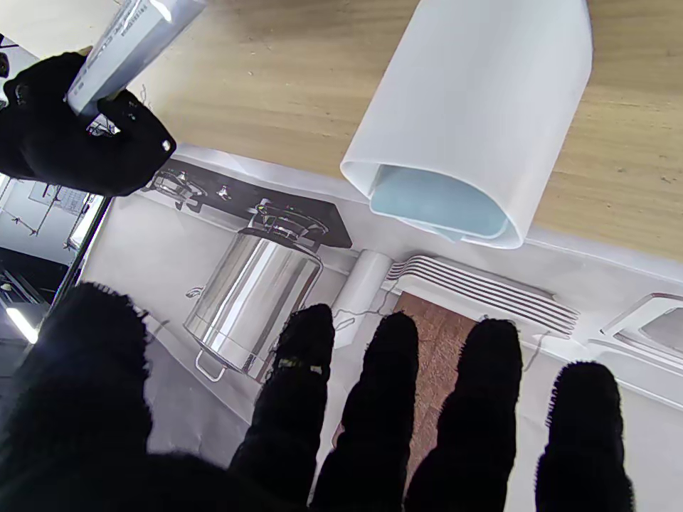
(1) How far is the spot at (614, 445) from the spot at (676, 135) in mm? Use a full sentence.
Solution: The segment joining the spot at (614, 445) and the spot at (676, 135) has a length of 231 mm.
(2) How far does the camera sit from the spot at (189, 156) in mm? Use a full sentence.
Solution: The depth at the spot at (189, 156) is 998 mm.
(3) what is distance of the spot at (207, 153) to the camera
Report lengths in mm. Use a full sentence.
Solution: The camera is separated from the spot at (207, 153) by 960 mm.
